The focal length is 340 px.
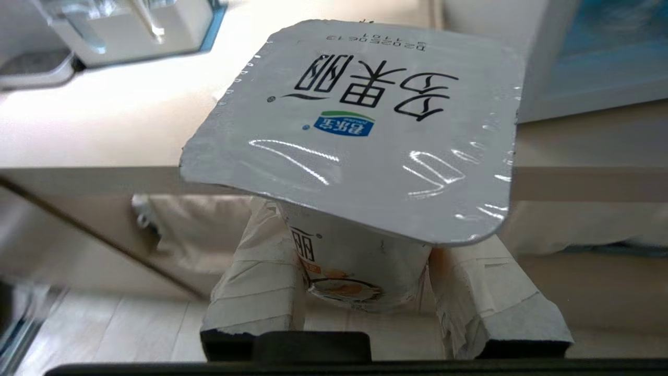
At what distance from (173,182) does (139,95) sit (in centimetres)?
19.6

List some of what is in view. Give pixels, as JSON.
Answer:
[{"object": "cup", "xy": [360, 157]}]

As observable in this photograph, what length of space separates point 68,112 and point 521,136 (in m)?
0.777

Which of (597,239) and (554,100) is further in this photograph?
(597,239)

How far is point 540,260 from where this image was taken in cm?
80.7

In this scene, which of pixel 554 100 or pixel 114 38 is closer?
pixel 554 100

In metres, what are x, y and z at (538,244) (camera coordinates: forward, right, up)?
(0.783, 0.471, -0.125)

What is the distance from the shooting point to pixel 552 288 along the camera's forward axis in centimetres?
80.2

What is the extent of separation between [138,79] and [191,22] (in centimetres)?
15.0

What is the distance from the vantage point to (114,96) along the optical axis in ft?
2.098

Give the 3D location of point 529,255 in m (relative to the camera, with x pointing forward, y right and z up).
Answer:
(0.811, 0.466, -0.156)

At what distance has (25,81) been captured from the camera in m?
0.719

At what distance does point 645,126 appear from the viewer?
1.304 feet

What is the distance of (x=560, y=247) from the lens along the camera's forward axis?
0.785m

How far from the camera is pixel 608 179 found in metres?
0.407

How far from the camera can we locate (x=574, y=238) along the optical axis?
75.0cm

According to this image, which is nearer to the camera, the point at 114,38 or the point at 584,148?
the point at 584,148

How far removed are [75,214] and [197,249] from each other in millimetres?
320
